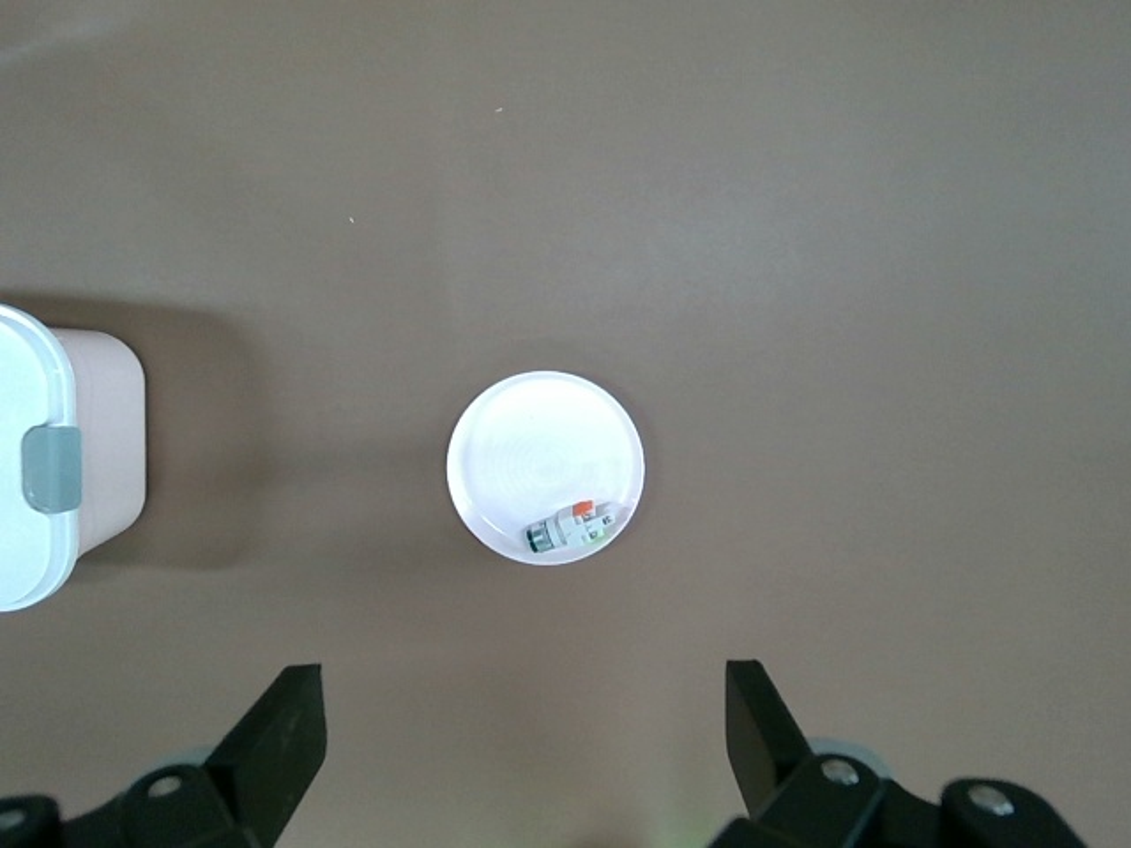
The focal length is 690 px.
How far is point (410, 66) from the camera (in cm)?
60.9
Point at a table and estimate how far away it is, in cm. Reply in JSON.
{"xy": [522, 681], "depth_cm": 68.9}
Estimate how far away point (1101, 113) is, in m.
0.604
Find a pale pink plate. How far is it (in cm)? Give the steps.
Pixel: (531, 451)
Endpoints: (446, 468), (644, 468)
Span in the image = 644 - 446 = 198 px
Physical span ≈ 18.6 cm
Depth = focal length * physical span / span in the image = 690 * 18.6 / 198 = 64.8 cm
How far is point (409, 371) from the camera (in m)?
0.648
